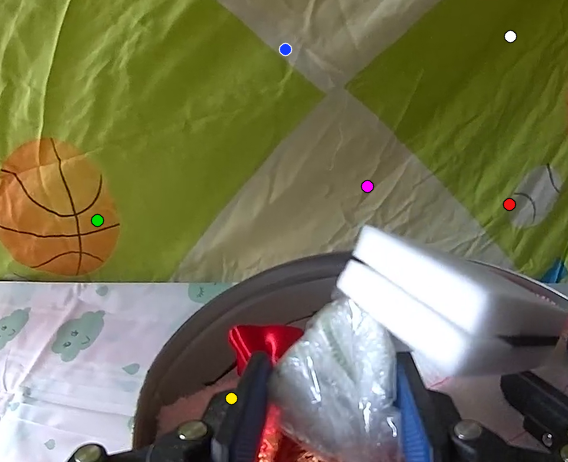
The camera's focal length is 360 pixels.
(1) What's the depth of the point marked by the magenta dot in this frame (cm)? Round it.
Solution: 30
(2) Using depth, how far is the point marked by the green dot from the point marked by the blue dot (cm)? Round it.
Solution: 21
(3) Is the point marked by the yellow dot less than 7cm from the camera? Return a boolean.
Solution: false
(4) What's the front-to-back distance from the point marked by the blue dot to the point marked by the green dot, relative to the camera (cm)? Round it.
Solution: 6
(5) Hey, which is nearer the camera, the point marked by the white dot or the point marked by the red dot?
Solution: point marked by the white dot
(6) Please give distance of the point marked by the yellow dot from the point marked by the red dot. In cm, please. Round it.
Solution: 32
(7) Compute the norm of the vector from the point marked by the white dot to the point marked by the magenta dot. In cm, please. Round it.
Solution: 19
